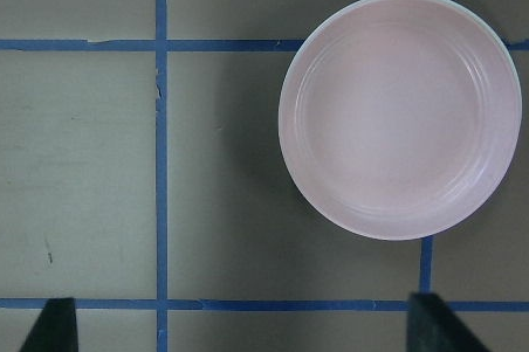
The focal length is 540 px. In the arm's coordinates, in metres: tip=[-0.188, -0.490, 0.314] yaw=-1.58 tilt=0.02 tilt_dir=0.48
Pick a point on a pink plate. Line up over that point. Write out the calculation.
Pink plate: pixel (399, 104)
Where the gripper would land: (216, 143)
Gap right in the picture ≈ 0.160 m
Gap up in the picture ≈ 0.032 m
Picture right, in the arm's axes = (cos(yaw), sin(yaw)) = (cos(-1.58), sin(-1.58)) = (-0.009, -1.000)
Picture up, in the arm's axes = (-sin(yaw), cos(yaw)) = (1.000, -0.009)
Move = gap right * picture right + gap up * picture up = 0.160 * (-0.009, -1.000) + 0.032 * (1.000, -0.009) = (0.031, -0.160) m
Goal = tip + move = (-0.188, -0.490) + (0.031, -0.160) = (-0.157, -0.650) m
Length of the move = sqrt(0.031^2 + (-0.160)^2) = 0.163 m
Lined up already (within 0.02 m)? 0.163 >= 0.02, so no
